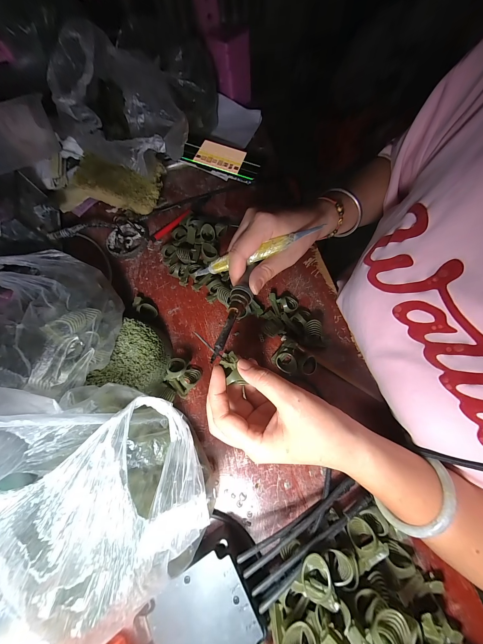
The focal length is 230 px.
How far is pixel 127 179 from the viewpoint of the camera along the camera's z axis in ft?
1.275

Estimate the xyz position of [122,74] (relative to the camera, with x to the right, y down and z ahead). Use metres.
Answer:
(-0.173, -0.359, 0.336)

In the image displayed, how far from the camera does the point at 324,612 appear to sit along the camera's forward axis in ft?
0.610

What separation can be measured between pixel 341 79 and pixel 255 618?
64.9 cm

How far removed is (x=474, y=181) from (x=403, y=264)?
6.7 cm

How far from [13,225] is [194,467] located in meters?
0.392

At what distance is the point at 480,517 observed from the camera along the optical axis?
190 millimetres

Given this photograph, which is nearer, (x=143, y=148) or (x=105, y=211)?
(x=143, y=148)

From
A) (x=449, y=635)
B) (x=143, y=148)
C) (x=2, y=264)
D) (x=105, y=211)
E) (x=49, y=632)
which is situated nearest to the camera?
(x=49, y=632)

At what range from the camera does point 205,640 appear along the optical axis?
181 mm

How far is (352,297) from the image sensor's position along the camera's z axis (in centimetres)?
25.4

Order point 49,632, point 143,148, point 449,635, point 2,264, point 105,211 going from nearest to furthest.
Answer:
point 49,632 → point 449,635 → point 2,264 → point 143,148 → point 105,211

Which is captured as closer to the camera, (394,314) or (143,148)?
(394,314)

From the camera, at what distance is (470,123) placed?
17.7 centimetres

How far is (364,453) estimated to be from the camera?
179mm

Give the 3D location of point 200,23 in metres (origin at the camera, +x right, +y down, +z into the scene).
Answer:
(-0.080, -0.591, 0.459)

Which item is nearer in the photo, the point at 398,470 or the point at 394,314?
the point at 398,470

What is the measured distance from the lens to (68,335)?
23.6 centimetres

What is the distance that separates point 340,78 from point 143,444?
0.566 m

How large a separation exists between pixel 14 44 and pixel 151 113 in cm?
23.8

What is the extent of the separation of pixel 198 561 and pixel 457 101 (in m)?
0.449

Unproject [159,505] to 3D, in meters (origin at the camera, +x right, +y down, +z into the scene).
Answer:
(-0.060, 0.133, 0.168)

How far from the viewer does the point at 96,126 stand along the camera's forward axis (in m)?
0.368
